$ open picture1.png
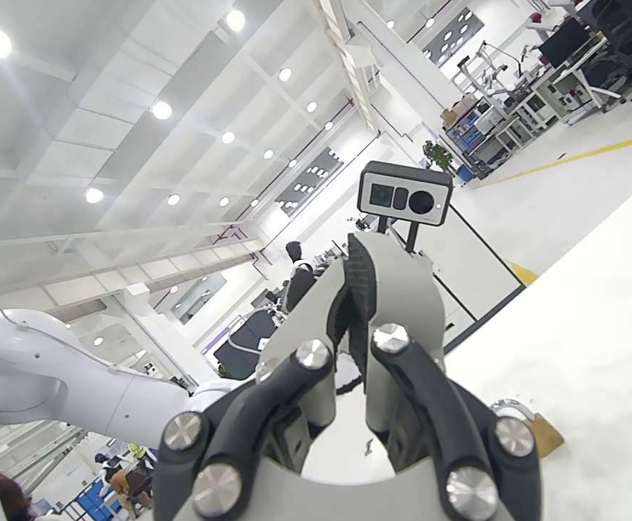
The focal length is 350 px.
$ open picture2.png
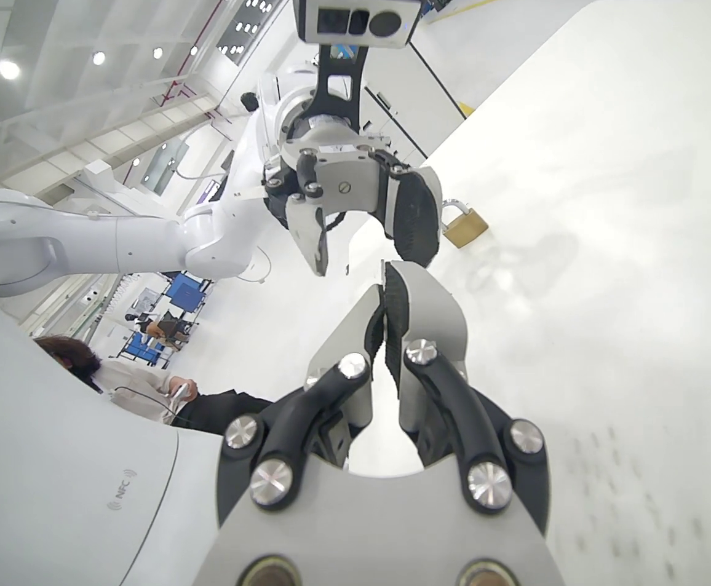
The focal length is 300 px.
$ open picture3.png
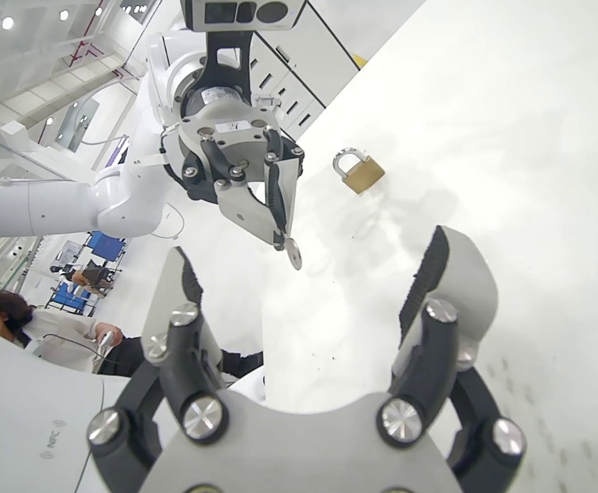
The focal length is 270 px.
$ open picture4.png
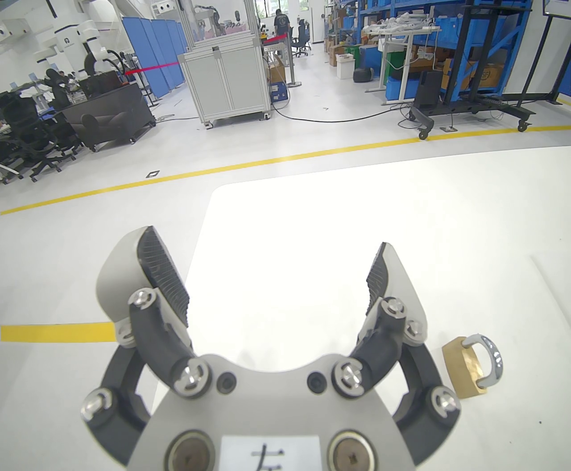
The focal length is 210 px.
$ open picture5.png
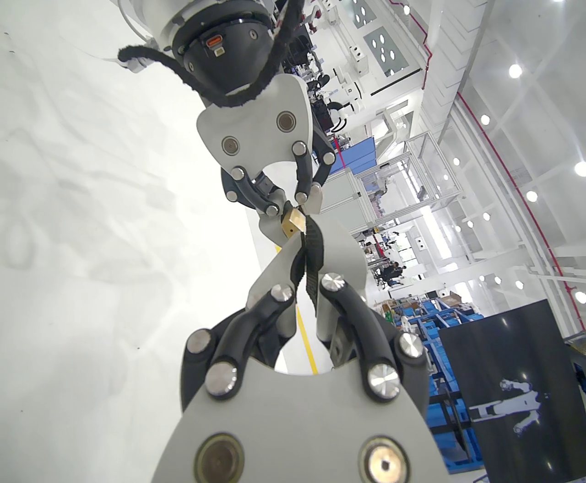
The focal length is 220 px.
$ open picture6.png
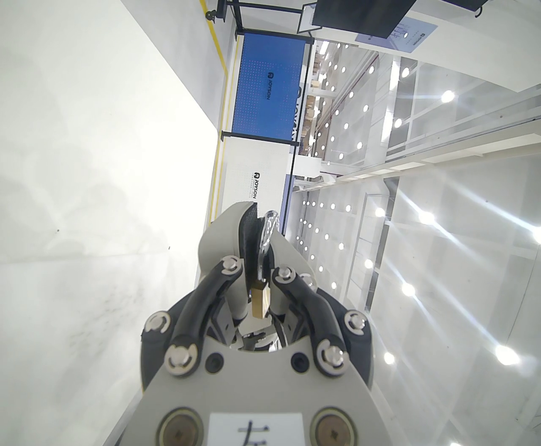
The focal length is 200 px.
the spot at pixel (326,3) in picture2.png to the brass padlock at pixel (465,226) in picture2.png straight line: 0.26 metres
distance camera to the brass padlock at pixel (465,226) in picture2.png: 0.34 metres
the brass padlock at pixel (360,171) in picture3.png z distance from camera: 0.33 metres
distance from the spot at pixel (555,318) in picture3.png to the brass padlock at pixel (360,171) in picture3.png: 0.24 metres
